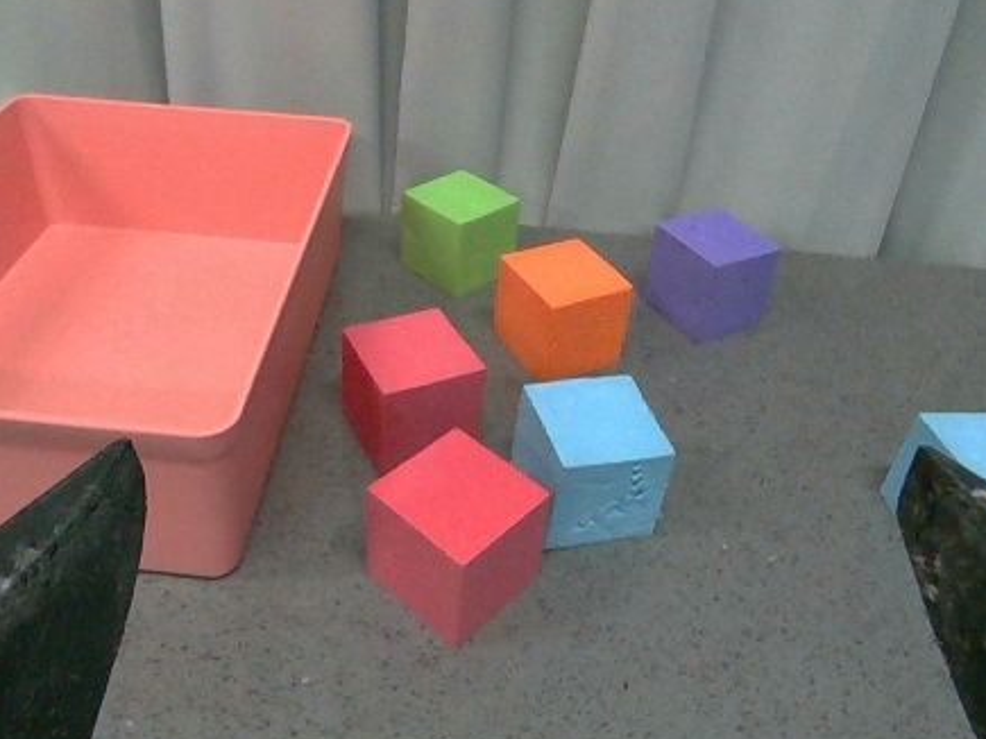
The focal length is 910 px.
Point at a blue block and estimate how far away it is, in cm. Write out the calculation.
Pixel: (592, 443)
Opposite edges: (583, 379), (605, 541)
Span in pixels = √((605 − 583)² + (541 − 379)²) = 163 px
True span ≈ 8.2 cm
Depth = focal length × true span ÷ span in pixels = 910 × 8.2 ÷ 163 = 45.8 cm
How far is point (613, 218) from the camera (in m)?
0.722
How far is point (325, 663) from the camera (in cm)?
39.3
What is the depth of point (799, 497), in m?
0.494
